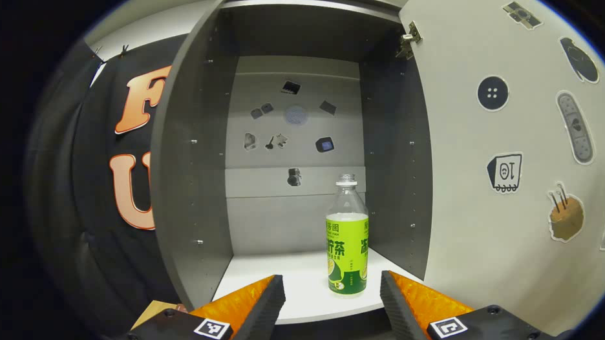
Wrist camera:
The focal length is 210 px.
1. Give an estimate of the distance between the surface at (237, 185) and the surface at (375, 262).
39.2 centimetres
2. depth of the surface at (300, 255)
49.5 centimetres
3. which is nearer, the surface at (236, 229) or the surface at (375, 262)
the surface at (375, 262)
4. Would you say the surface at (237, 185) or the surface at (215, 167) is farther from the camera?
the surface at (237, 185)
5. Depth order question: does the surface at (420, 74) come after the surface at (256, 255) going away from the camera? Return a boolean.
false
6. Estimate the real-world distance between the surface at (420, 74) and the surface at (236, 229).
56.7 centimetres
